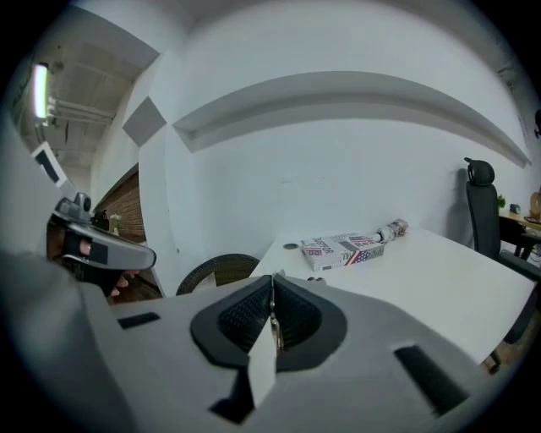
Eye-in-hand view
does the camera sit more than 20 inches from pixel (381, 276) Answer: no
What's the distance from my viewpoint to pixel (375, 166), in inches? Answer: 19.0 inches
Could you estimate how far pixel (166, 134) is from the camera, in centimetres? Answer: 53.3 centimetres
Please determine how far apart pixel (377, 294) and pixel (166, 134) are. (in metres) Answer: 1.087 metres
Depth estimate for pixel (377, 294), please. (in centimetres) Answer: 20.1 centimetres
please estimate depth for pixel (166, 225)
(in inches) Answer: 23.5 inches
